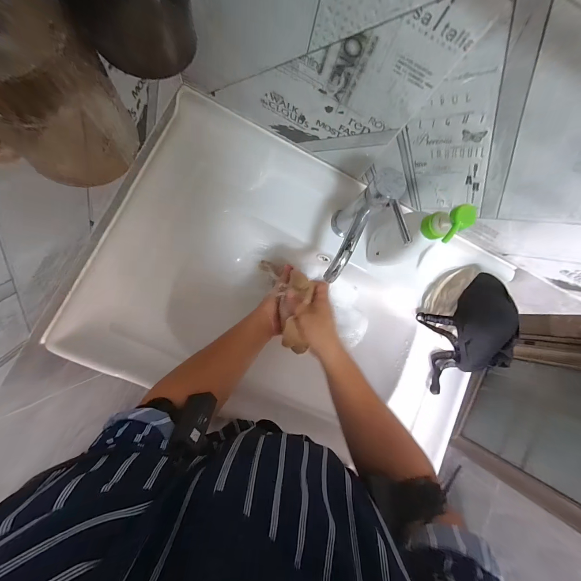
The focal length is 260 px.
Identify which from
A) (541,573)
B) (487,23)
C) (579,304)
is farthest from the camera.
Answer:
(541,573)

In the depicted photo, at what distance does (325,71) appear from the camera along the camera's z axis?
0.31 metres

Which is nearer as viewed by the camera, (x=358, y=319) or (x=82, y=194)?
(x=82, y=194)

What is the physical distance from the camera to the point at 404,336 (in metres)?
0.54

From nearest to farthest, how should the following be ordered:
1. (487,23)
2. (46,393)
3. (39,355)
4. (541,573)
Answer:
1. (487,23)
2. (39,355)
3. (46,393)
4. (541,573)

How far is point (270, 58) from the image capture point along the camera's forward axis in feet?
1.07

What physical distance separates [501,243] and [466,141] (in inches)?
9.80

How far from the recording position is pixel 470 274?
1.693ft

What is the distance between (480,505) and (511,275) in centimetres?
124.0

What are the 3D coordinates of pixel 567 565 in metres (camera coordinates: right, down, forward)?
(0.896, 0.887, 0.828)

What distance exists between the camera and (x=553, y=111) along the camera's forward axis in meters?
0.26

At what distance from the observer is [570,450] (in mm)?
997

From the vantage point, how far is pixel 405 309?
1.785 feet

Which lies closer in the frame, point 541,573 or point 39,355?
point 39,355

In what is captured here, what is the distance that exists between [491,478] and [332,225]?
1367mm

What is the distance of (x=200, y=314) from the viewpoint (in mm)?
517

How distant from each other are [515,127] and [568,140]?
53 mm

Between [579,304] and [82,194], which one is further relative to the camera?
[579,304]

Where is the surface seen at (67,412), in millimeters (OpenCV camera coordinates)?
(-524, 286, 602)

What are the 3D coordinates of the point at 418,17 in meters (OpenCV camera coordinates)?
(0.114, -0.244, 0.229)

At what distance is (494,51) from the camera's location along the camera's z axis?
23.0 cm

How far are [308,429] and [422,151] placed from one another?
1.563 feet

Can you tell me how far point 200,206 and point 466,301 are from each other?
1.690 ft
